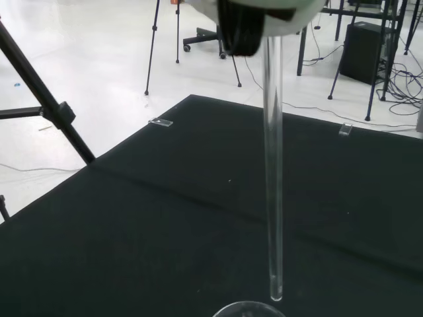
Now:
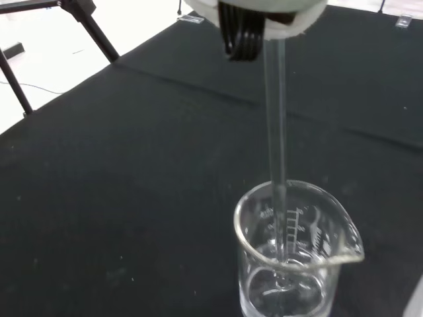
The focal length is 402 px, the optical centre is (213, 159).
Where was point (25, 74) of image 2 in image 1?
out of view
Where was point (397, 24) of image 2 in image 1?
[340, 132]
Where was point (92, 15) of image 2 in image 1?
[71, 124]
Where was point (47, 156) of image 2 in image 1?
[27, 262]
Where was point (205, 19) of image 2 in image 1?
[174, 122]
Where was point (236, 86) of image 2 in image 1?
[204, 189]
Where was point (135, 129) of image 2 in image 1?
[111, 233]
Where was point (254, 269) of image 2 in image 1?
out of view
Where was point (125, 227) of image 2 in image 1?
out of view
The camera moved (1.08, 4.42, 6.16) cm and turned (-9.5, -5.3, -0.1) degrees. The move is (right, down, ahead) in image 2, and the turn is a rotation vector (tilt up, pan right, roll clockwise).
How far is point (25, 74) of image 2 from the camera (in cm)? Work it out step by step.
Match in image 1: out of view, so can't triangulate
Estimated depth ≈ 218.9 cm
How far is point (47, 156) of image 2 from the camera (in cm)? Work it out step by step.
Match in image 1: (27, 262)
Lens distortion: small
Corrected for the turn = (27, 262) rotated by (9.5, 5.3, 0.1) degrees = (75, 191)
Parallax in y = 191 − 156 = 35 px
Pixels from centre = 191 − 159 = 32 px
Depth = (focal length × move down − pixels from centre × move ahead) / parallax = (402 × 4.42 − 32 × 6.16) / 35 = (1776.84 − 197.12) / 35 = 1579.72 / 35 = 45.1 cm
